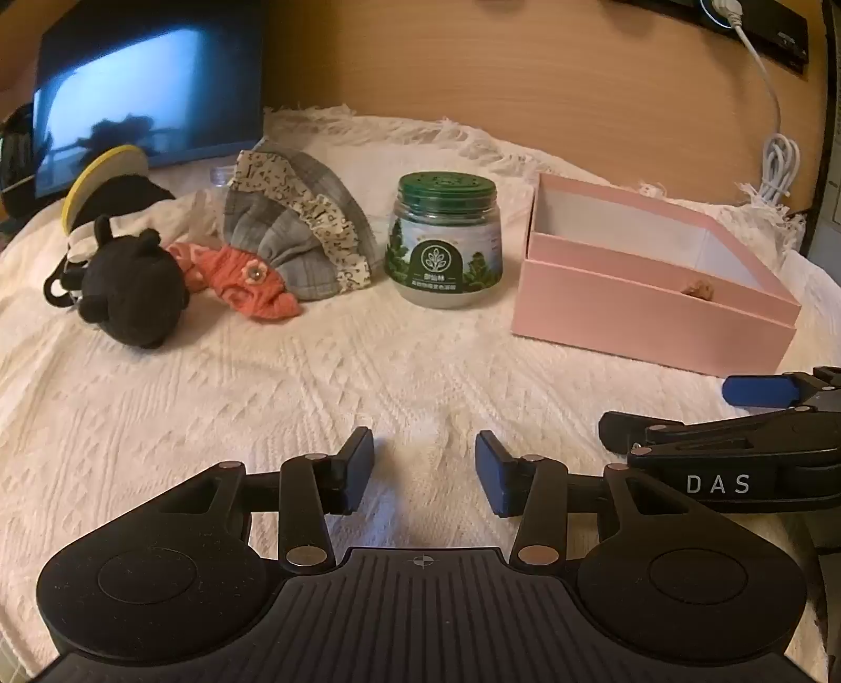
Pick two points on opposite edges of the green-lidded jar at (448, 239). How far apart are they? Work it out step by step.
Real span ≈ 7.4 cm
Opposite edges: (389, 239), (501, 239)
Span in pixels = 501 − 389 = 112 px
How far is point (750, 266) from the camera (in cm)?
23.7
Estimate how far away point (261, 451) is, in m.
0.17
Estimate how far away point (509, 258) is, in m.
0.34
